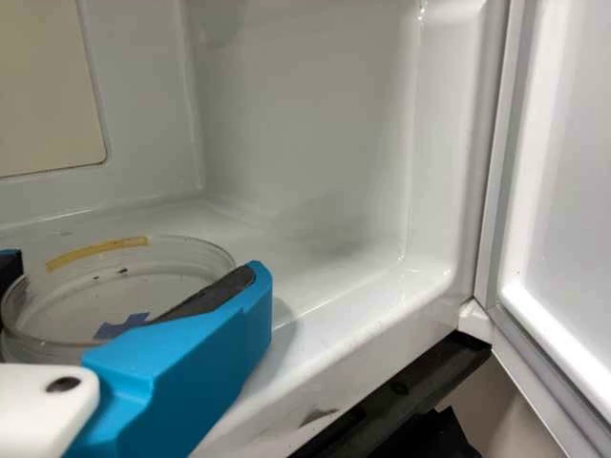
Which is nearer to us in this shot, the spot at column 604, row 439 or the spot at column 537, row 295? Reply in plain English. The spot at column 604, row 439 is nearer.
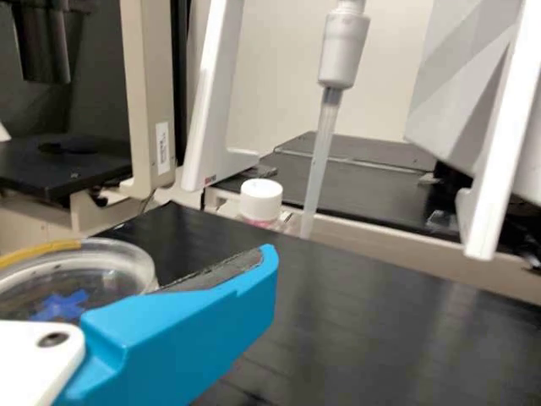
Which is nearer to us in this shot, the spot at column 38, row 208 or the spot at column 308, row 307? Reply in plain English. The spot at column 308, row 307 is nearer.
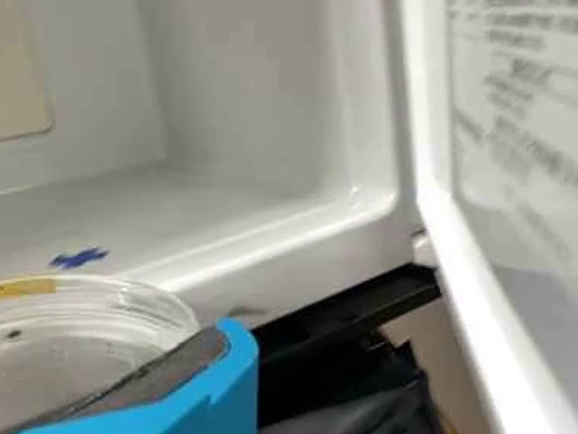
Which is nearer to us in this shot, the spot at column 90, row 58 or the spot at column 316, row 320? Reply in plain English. The spot at column 316, row 320 is nearer.
